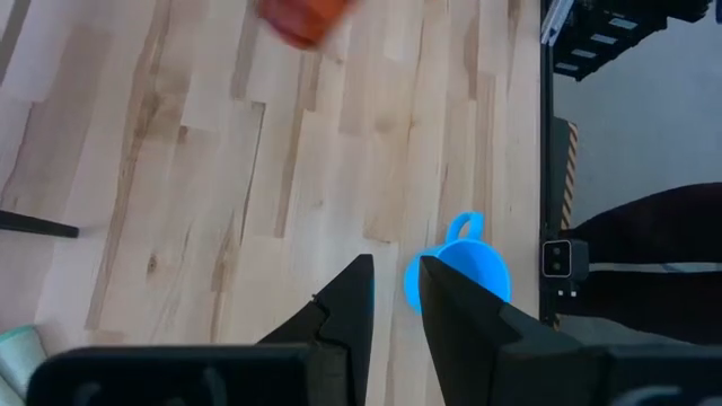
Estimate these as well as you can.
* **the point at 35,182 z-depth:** 37 centimeters.
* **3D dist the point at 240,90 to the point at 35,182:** 23 centimeters.
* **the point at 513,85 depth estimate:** 51 centimeters.
